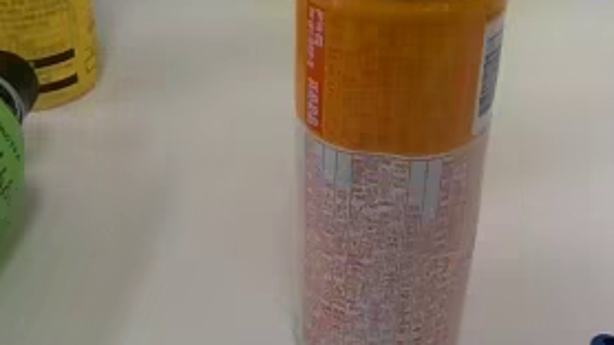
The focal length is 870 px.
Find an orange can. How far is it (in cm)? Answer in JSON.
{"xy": [398, 36], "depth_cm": 19.5}
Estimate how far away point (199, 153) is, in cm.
37.5
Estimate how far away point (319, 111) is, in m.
0.216
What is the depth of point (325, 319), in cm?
25.4
